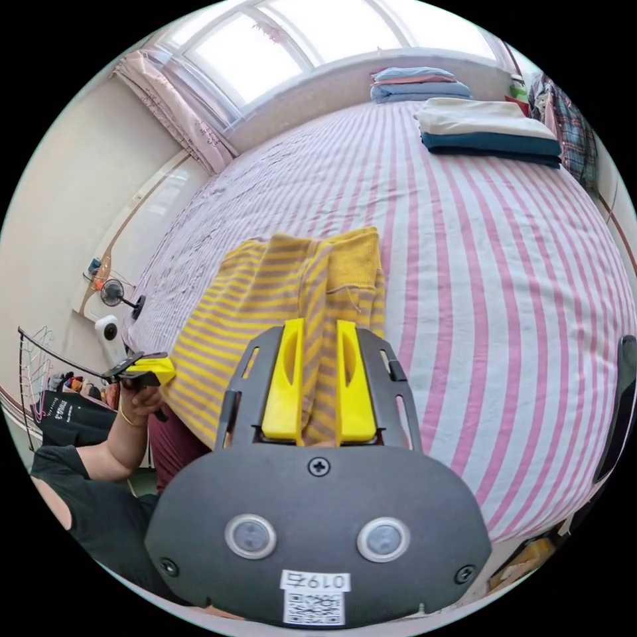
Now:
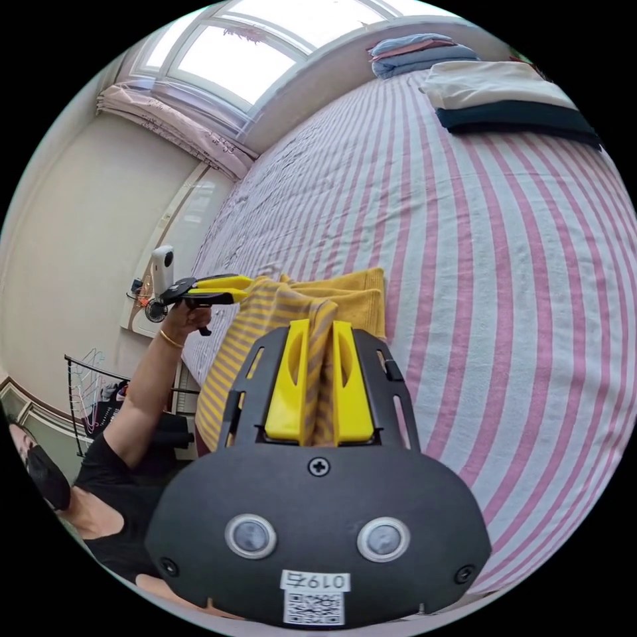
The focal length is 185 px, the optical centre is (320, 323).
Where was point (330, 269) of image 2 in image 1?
[326, 233]
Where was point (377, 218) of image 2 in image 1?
[369, 201]
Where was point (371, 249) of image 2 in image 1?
[363, 220]
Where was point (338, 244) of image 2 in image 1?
[333, 217]
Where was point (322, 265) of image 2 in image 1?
[317, 231]
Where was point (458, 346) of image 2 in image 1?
[442, 272]
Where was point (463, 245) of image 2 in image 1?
[437, 217]
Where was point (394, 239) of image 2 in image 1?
[383, 214]
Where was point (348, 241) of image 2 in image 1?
[343, 215]
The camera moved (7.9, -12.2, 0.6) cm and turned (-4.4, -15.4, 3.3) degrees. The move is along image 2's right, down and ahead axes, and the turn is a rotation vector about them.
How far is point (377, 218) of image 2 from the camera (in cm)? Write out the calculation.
In image 1: (369, 201)
Lens distortion: too large to triangulate
Depth ≈ 29.3 cm
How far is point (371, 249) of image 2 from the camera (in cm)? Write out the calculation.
In image 1: (363, 220)
Lens distortion: too large to triangulate
Depth ≈ 28.6 cm
